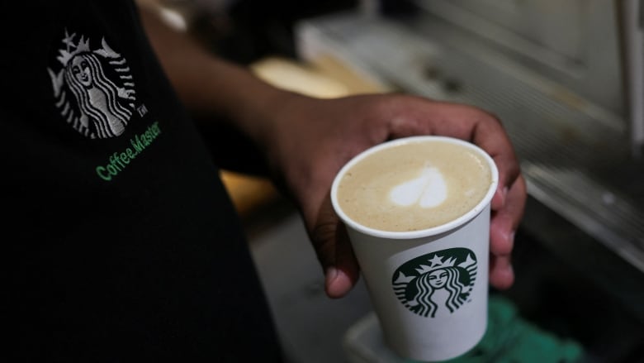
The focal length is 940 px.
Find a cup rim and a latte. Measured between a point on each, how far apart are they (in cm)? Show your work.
Cup rim: pixel (423, 231), depth ~ 49.1 cm
Latte: pixel (413, 183), depth ~ 52.7 cm
Offset across the image ~ 2.5 cm
Depth offset = 52.7 - 49.1 = 3.6 cm
Straight-line distance = sqrt(offset across the image**2 + depth offset**2) = sqrt(2.5**2 + 3.6**2) = 4.4 cm
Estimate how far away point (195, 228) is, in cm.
55.2
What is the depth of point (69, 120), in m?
0.468
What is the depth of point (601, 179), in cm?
74.5
